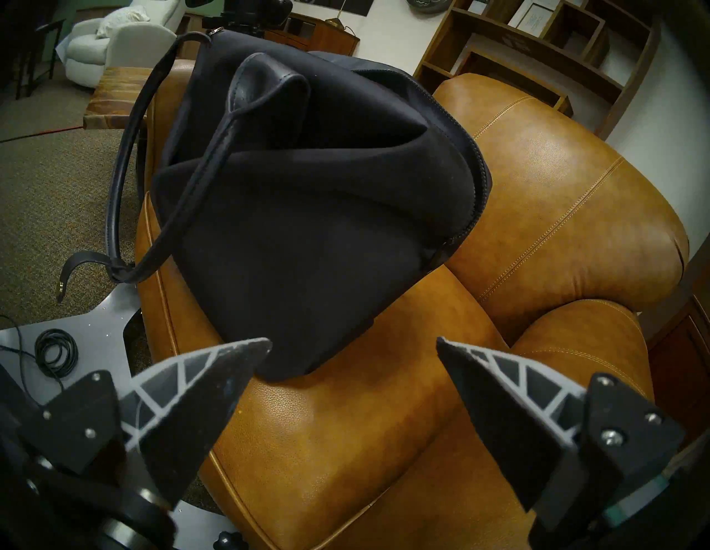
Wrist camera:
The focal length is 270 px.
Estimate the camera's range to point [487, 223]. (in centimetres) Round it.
58
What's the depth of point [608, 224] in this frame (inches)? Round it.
18
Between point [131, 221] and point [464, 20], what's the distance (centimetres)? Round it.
210
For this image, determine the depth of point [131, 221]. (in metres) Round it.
0.94
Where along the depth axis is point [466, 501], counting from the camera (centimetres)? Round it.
15
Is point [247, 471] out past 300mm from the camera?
no
